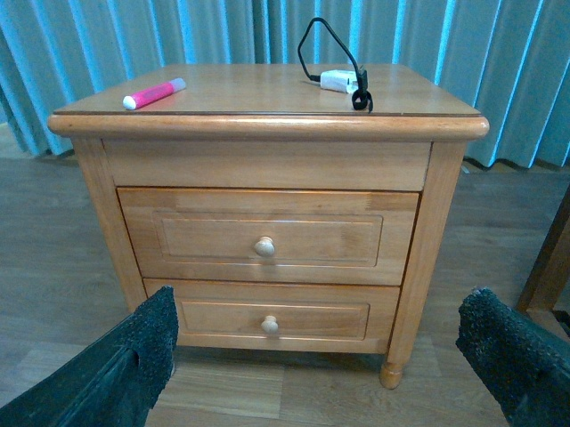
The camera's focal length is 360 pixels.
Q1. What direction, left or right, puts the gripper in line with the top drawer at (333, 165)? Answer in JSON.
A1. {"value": "right"}

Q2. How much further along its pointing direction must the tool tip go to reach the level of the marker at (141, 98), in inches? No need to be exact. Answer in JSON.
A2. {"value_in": 13}

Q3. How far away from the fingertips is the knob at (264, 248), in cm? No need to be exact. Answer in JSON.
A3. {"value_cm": 34}

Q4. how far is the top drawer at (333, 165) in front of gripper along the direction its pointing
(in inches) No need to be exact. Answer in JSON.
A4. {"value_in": 12}

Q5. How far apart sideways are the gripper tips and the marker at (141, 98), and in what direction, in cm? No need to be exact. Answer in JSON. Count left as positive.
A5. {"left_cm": 17}

